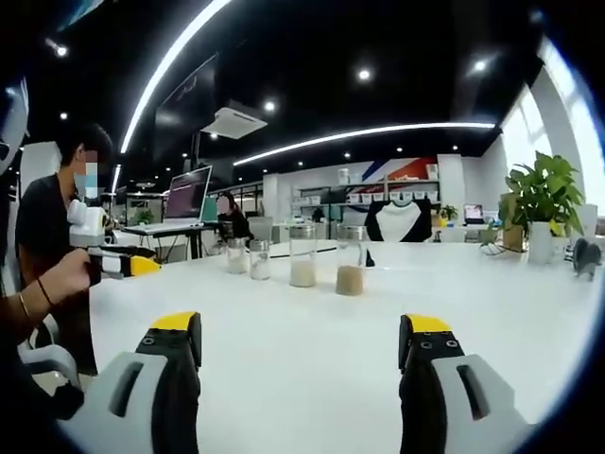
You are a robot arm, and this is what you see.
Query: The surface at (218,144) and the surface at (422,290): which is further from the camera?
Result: surface at (218,144)
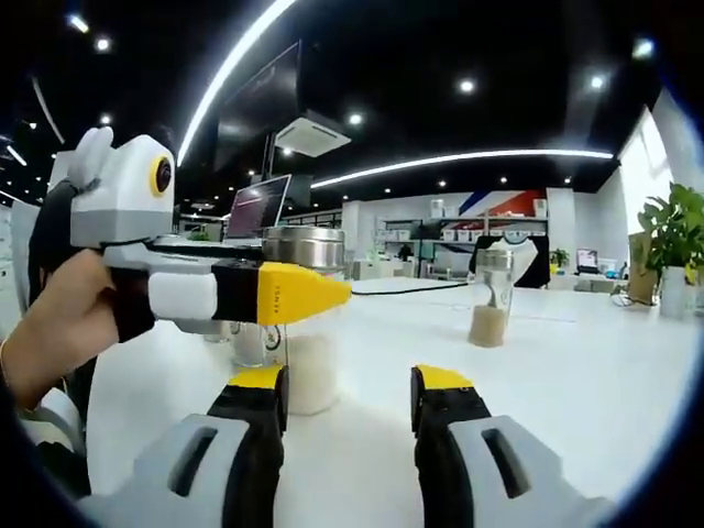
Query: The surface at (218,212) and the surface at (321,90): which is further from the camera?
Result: surface at (218,212)
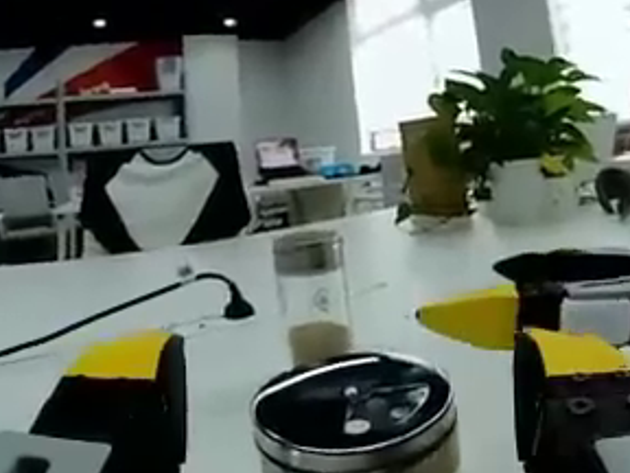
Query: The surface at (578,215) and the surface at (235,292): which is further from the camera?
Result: surface at (578,215)
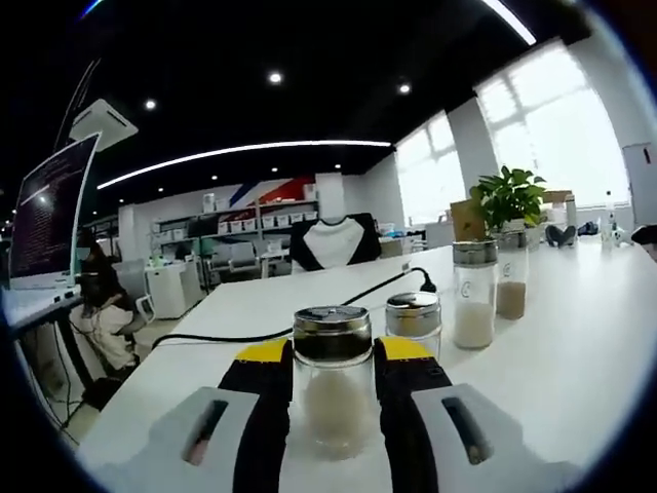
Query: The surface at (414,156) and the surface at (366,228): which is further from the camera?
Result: surface at (414,156)
